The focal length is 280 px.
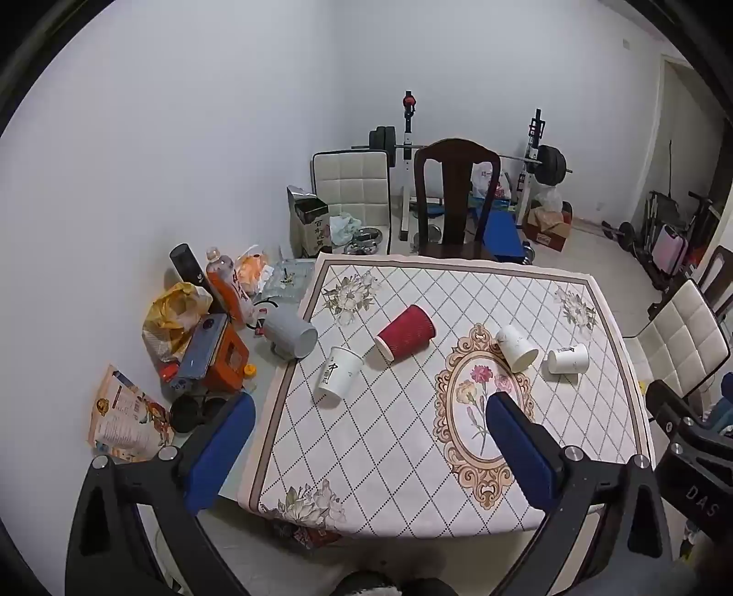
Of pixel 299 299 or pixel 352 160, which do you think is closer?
pixel 299 299

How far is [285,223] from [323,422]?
92.9cm

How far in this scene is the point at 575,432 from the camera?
43.7cm

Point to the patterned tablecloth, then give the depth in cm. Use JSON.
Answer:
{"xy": [412, 436], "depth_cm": 48.8}

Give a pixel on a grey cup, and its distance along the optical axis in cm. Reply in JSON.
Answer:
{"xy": [291, 333], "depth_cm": 57.3}

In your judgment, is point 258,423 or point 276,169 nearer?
point 258,423

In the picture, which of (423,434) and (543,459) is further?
(423,434)

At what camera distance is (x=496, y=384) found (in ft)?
1.774

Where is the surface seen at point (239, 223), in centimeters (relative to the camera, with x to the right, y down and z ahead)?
(-42.2, -28.9, 82.3)

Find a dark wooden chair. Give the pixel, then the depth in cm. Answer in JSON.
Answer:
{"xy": [454, 197], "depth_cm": 124.8}

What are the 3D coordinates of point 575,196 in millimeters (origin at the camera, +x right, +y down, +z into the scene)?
(2052, -1133, 2064)

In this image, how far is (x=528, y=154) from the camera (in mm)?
1704

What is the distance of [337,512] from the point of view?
39.7 centimetres

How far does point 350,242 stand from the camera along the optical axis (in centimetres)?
140.0

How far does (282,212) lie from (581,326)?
3.875 feet

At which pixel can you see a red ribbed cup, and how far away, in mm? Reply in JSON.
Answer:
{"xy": [406, 338], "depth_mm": 565}

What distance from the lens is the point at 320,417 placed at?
1.720 feet

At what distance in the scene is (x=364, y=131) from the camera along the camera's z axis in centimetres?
196.0

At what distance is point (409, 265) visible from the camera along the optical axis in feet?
2.638

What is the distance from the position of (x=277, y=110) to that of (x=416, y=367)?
109.0 centimetres

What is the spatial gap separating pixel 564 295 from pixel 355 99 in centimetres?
203.5

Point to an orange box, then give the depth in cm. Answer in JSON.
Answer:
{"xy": [225, 355], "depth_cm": 52.6}
